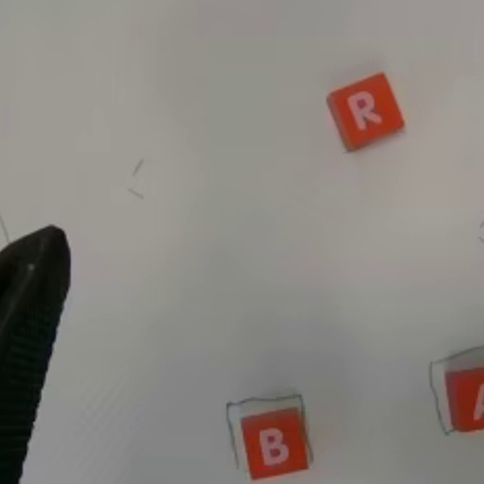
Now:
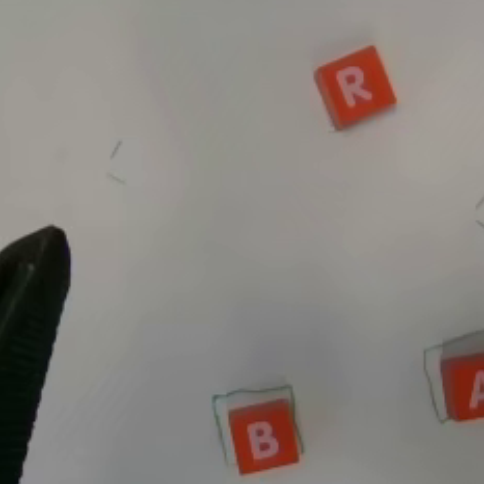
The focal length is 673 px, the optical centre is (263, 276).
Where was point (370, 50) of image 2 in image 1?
[380, 77]
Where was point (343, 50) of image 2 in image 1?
[355, 77]
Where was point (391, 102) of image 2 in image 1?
[400, 126]
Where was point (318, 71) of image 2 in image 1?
[331, 96]
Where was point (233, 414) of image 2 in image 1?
[246, 421]
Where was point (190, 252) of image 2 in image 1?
[206, 265]
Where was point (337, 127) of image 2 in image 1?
[348, 149]
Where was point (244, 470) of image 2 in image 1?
[255, 476]
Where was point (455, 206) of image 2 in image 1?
[460, 225]
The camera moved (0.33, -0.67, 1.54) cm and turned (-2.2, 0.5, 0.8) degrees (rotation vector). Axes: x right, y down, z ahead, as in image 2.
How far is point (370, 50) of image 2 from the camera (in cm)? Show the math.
Match in image 1: (380, 77)
Lens distortion: small
Corrected for the turn = (380, 77) rotated by (2.2, -0.5, -0.8) degrees = (372, 47)
Disparity in y = 47 - 50 = -3 px, too small to triangulate
Depth by eye: about 31.6 cm
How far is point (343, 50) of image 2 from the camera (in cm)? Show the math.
Match in image 1: (355, 77)
Lens distortion: small
Corrected for the turn = (355, 77) rotated by (2.2, -0.5, -0.8) degrees = (347, 48)
Disparity in x = 347 - 343 = 4 px, too small to triangulate
Depth by eye: about 33.1 cm
